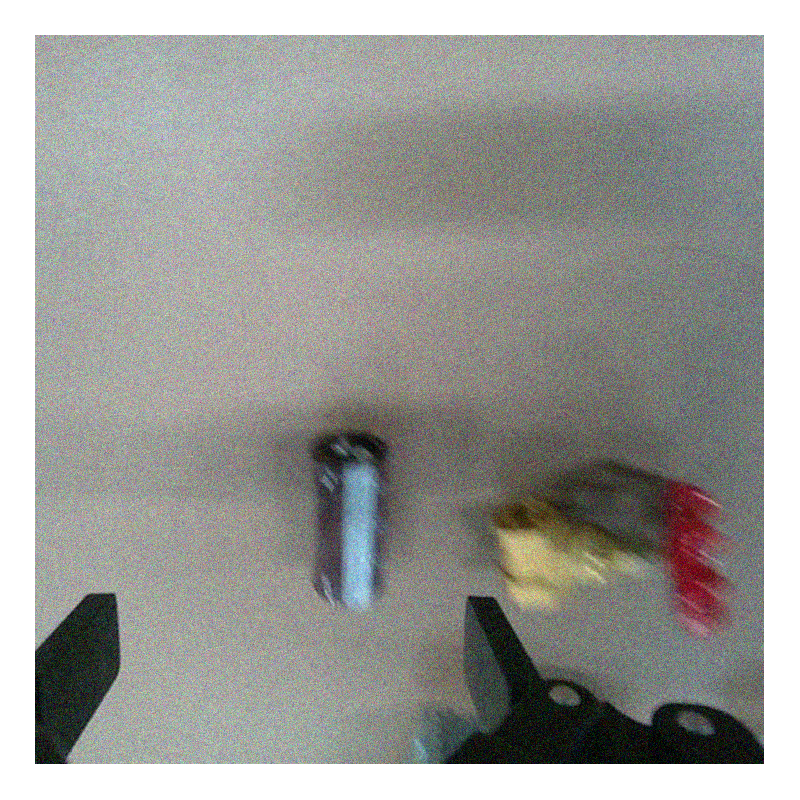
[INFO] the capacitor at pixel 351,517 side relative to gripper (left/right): right
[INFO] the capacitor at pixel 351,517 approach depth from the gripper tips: 1.9 in
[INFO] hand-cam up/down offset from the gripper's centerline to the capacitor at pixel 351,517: 0.7 in up
